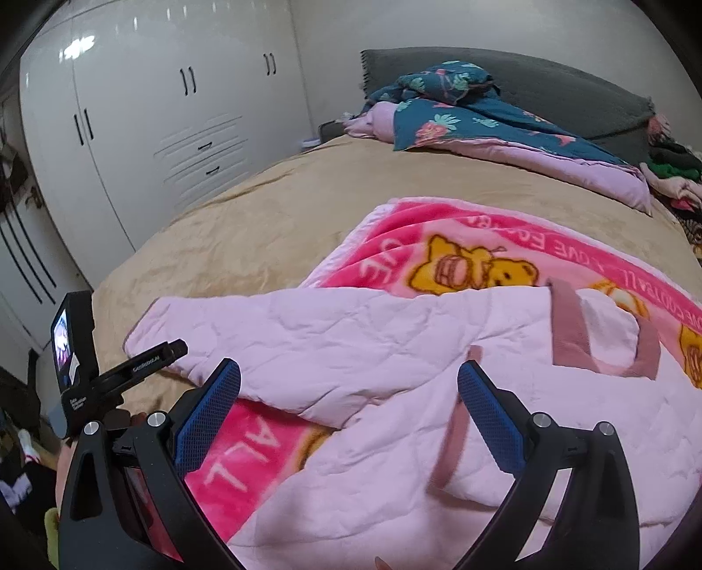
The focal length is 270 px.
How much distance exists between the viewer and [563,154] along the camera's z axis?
28.82 inches

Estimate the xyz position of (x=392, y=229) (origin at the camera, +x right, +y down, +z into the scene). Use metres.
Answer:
(0.083, -0.111, 0.505)

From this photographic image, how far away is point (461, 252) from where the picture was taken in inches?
17.46

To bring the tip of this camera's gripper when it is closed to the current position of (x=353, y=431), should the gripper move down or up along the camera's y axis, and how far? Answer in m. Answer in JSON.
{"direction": "down", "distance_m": 0.093}

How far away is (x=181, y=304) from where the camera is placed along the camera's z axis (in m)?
0.425

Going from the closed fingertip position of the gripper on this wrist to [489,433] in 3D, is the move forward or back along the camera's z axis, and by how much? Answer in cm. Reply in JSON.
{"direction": "back", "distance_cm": 5.4}

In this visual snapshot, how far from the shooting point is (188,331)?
13.91 inches

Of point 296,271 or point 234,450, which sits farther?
point 296,271

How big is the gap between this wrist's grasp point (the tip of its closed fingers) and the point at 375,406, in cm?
13.1

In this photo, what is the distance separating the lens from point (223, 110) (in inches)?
61.55

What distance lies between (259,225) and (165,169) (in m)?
1.398

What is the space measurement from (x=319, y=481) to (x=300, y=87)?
286.0 cm

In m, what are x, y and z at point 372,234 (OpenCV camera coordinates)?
(0.044, -0.101, 0.499)

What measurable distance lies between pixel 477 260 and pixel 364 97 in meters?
2.156

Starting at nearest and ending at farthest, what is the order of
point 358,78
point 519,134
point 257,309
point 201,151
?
point 257,309 < point 519,134 < point 201,151 < point 358,78

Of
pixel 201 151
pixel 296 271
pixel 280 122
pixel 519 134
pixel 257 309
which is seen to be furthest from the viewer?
pixel 280 122

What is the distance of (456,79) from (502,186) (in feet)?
2.220

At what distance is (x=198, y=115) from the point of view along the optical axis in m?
1.410

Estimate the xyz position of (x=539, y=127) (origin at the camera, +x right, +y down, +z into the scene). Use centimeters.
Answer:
(85.0, -71.8, 82.0)

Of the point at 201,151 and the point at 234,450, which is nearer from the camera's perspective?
the point at 234,450

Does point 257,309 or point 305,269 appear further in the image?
point 305,269

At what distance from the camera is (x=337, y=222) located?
609 mm

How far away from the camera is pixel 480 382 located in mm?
89

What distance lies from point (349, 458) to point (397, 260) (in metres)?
0.310

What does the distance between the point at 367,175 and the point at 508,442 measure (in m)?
0.898

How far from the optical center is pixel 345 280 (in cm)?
40.5

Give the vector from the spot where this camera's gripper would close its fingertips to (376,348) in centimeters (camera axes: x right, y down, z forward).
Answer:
(2.7, 2.8, 15.1)
